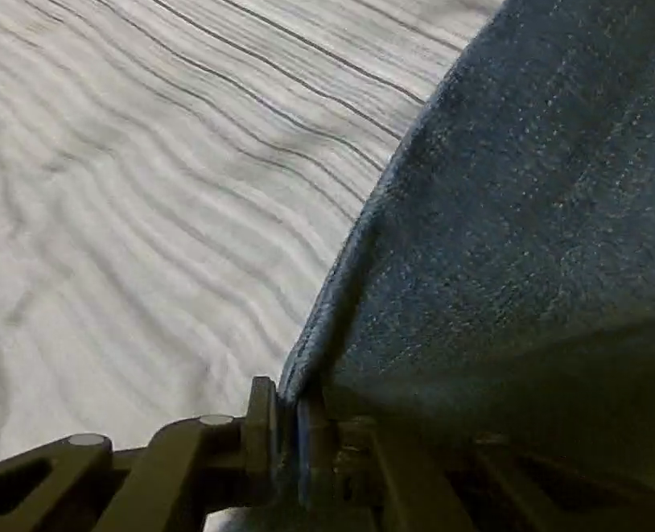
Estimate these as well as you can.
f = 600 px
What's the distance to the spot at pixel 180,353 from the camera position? It's roughly 11.3 inches from the lens.
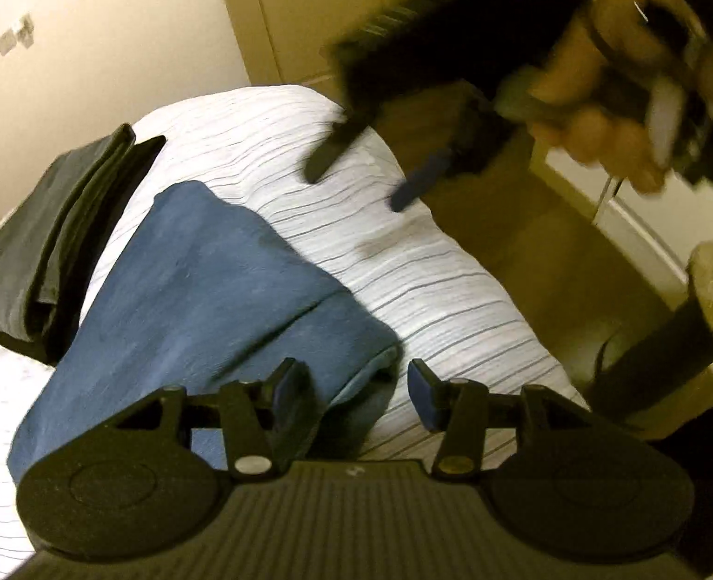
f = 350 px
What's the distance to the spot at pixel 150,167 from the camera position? It's roughly 16.3 inches from the lens.
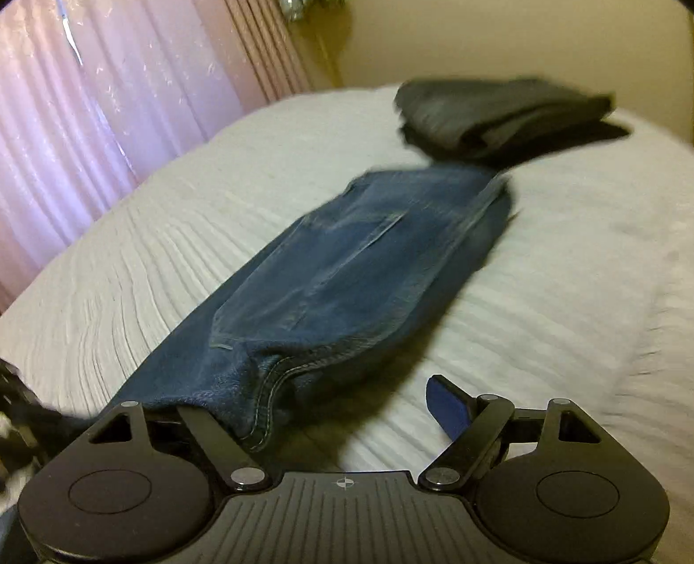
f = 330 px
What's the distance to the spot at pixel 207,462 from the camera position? It's roughly 2.3 inches from the lens.
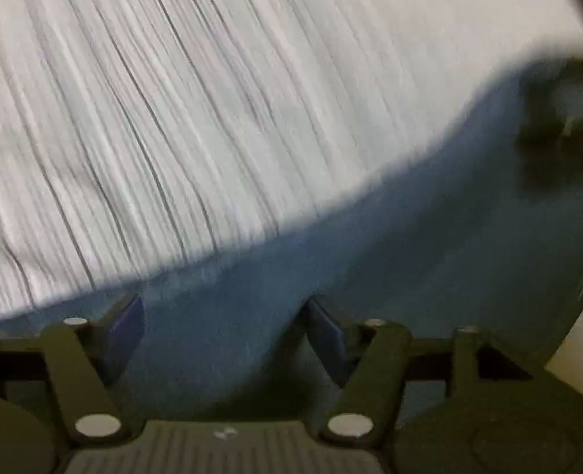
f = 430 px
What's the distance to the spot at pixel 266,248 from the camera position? It's roughly 6.9 inches from the lens.
